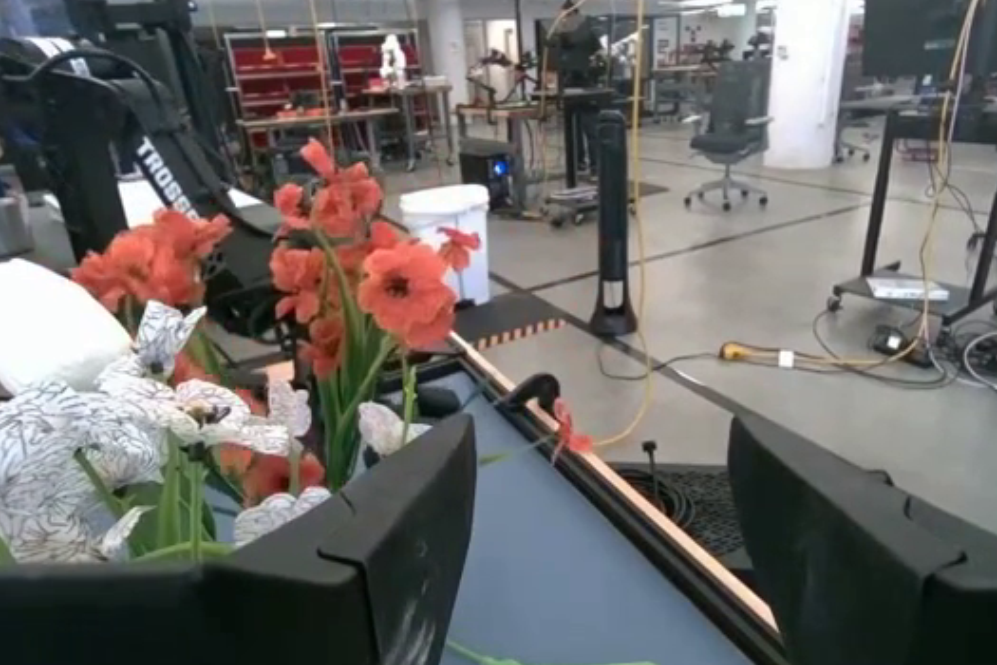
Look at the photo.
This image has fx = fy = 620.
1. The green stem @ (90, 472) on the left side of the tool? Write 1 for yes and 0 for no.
1
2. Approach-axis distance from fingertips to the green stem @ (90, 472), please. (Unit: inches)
0.8
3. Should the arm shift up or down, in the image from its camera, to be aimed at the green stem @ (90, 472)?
down
